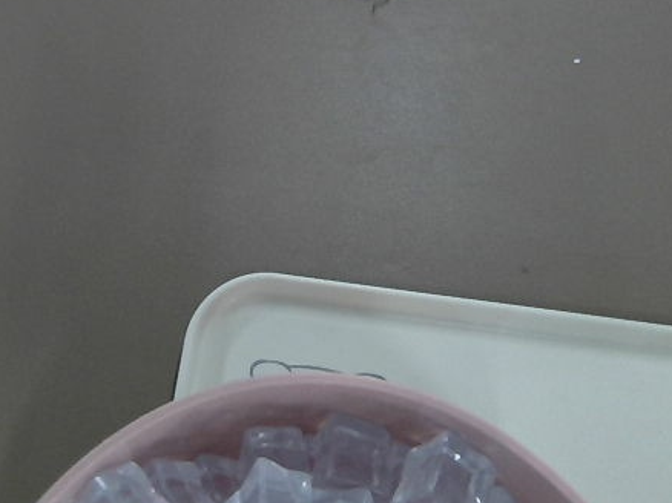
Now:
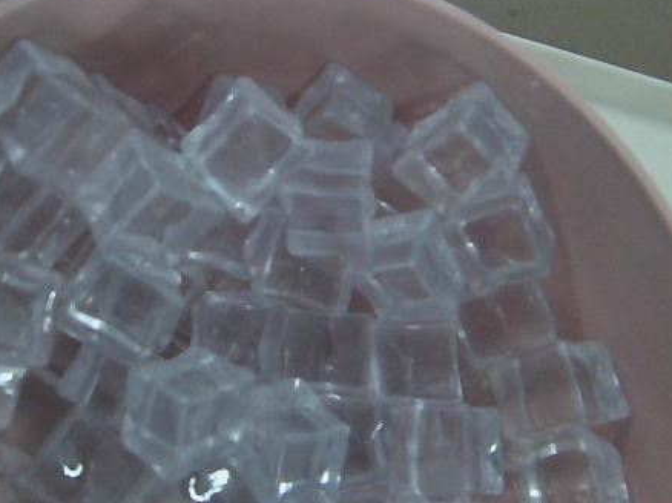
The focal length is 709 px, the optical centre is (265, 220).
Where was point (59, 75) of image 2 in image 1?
[126, 486]
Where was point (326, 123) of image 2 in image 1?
[334, 473]
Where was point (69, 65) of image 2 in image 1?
[134, 471]
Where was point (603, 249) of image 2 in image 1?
out of view
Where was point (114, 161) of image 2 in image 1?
out of view
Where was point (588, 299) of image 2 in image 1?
out of view
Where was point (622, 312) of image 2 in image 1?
out of view
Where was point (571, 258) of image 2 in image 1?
out of view
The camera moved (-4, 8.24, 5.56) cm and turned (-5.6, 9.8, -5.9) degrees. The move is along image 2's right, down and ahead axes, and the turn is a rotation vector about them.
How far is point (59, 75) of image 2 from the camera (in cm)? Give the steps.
In image 1: (126, 486)
Lens distortion: small
Without the rotation = (126, 486) rotated by (5.6, -9.8, 5.9) degrees = (-23, 399)
Shift in y = 399 − 75 = 324 px
Pixels from centre = 399 − 220 = 179 px
Depth = (focal length × move down − pixels from centre × move ahead) ÷ shift = (709 × 8.24 − 179 × 5.56) ÷ 324 = (5842.16 − 995.24) ÷ 324 = 4846.92 ÷ 324 = 15.0 cm
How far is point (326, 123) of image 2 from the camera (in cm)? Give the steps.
In image 1: (334, 473)
Lens distortion: small
Without the rotation = (334, 473) rotated by (5.6, -9.8, 5.9) degrees = (190, 397)
Shift in y = 397 − 123 = 274 px
Pixels from centre = 397 − 220 = 177 px
Depth = (focal length × move down − pixels from centre × move ahead) ÷ shift = (709 × 8.24 − 177 × 5.56) ÷ 274 = (5842.16 − 984.12) ÷ 274 = 4858.04 ÷ 274 = 17.7 cm
